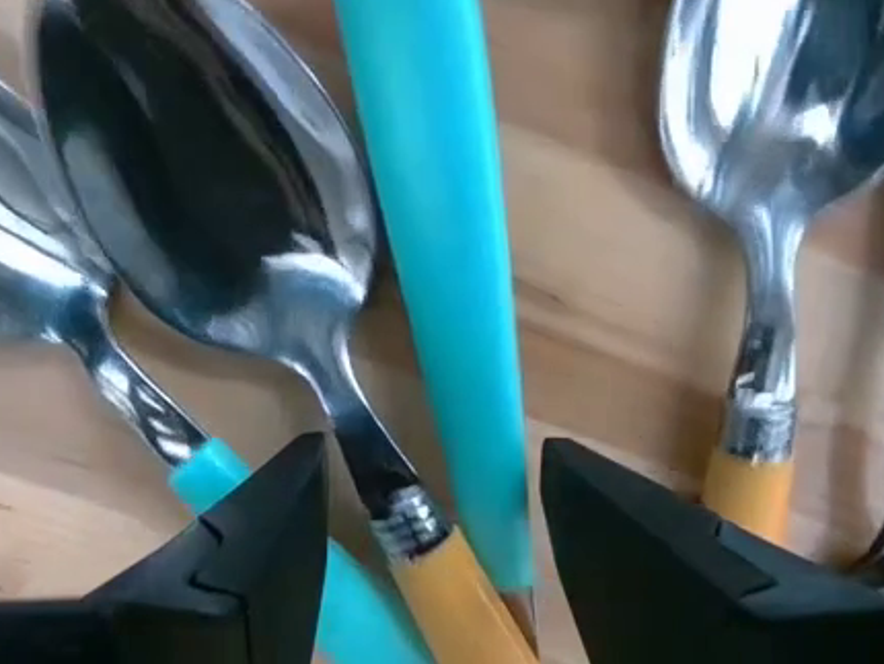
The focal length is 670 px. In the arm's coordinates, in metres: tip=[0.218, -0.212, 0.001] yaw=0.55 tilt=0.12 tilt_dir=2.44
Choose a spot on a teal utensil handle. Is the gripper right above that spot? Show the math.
Teal utensil handle: pixel (369, 638)
Where the gripper would land: (453, 459)
Error right in the picture ≈ -0.013 m
Error up in the picture ≈ -0.026 m
Picture right, in the arm's axes = (cos(yaw), sin(yaw)) = (cos(0.55), sin(0.55)) = (0.853, 0.523)
Picture up, in the arm's axes = (-sin(yaw), cos(yaw)) = (-0.523, 0.853)
Move = error right · picture right + error up · picture up = -0.013 · (0.853, 0.523) + (-0.026) · (-0.523, 0.853) = (0.003, -0.029) m
Goal = tip + move = (0.218, -0.212) + (0.003, -0.029) = (0.221, -0.241) m
Length of the move = √(0.003² + (-0.029)²) = 0.029 m
Lined up (within 0.02 m)? 0.029 ≥ 0.02, so no
